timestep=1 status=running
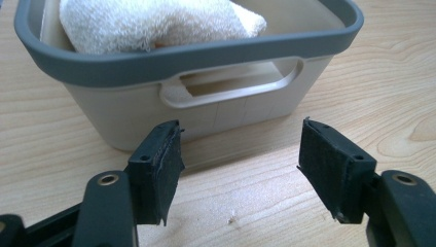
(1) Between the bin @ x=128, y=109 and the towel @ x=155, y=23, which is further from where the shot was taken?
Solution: the bin
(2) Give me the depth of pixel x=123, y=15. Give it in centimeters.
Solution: 9.0 centimetres
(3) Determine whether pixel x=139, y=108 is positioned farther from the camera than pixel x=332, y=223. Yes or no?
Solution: no
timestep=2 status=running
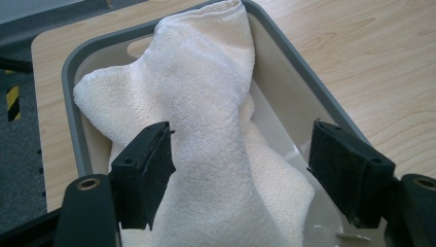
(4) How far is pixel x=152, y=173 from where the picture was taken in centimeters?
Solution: 7.7 centimetres
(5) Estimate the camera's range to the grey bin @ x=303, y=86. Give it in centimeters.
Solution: 19.9 centimetres
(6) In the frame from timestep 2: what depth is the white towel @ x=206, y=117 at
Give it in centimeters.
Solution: 14.6 centimetres
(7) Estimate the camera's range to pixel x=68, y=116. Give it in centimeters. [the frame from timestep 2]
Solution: 17.2 centimetres
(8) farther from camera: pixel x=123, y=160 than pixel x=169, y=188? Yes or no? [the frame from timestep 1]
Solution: yes
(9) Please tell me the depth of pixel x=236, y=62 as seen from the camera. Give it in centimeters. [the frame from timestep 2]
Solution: 21.8 centimetres
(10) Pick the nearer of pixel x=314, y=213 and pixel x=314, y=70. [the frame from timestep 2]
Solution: pixel x=314, y=213
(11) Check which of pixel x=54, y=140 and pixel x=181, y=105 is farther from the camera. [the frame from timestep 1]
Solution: pixel x=54, y=140
